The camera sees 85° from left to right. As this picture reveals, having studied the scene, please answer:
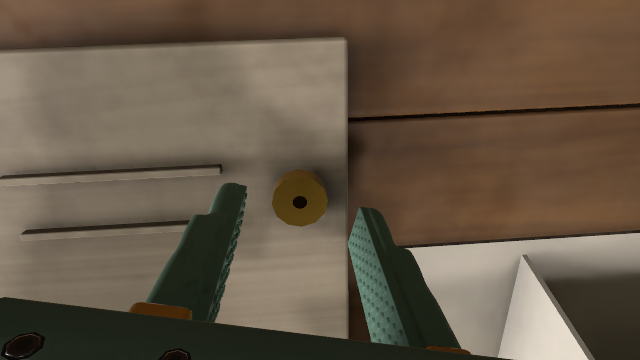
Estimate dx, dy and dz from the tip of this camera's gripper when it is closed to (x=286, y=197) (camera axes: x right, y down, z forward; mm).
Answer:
(-7, -8, 9)

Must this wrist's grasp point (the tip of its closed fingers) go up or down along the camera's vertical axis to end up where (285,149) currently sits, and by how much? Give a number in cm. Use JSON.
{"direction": "up", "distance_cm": 3.0}

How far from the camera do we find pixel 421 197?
0.634 ft

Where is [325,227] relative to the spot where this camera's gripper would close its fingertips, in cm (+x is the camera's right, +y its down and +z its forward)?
(1.2, 0.9, 3.1)

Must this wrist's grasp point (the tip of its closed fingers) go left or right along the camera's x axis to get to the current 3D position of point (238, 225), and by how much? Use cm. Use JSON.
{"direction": "left", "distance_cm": 2.0}

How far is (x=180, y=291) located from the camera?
82 mm

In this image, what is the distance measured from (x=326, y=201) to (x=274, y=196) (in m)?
0.02

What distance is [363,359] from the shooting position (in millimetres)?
61

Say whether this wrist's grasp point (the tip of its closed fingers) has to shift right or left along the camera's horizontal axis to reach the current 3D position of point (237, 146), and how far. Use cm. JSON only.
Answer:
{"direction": "left", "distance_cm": 3.0}

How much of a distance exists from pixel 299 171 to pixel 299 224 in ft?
0.08

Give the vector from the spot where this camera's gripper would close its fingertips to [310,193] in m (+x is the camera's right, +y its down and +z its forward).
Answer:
(0.004, -0.009, 0.009)

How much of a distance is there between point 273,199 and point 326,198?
0.02 m

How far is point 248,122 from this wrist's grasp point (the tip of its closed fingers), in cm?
4.8

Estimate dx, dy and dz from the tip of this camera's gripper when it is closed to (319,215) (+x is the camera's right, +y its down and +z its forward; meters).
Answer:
(0.008, 0.001, 0.014)

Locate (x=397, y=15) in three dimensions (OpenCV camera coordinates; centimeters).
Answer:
(3.4, -7.3, 15.6)

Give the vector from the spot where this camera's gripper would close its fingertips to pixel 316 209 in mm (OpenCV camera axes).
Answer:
(7, -2, 12)

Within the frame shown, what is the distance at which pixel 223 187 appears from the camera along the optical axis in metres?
0.14

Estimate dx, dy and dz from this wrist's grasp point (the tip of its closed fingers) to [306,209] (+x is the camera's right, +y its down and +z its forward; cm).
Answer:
(0.2, -0.2, 1.2)

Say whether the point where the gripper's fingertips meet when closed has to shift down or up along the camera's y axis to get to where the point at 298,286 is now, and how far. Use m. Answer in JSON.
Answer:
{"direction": "down", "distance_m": 0.044}

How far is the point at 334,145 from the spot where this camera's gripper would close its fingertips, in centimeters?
3.8
